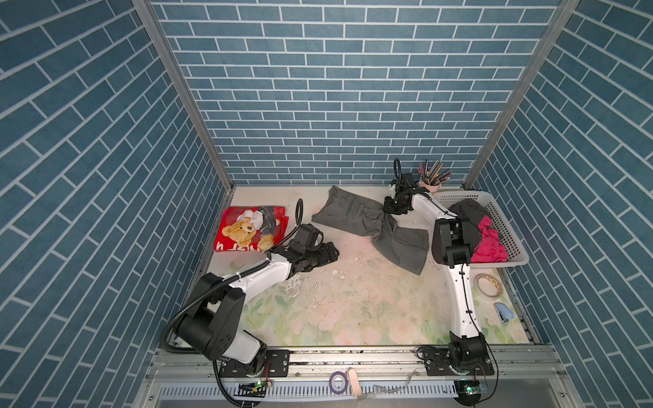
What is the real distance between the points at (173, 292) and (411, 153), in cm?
107.5
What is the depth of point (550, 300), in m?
0.794
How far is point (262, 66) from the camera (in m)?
0.844
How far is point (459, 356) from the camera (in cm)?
67.1
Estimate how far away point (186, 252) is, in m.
0.930
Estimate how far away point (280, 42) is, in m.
0.789
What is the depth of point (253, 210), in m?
1.065
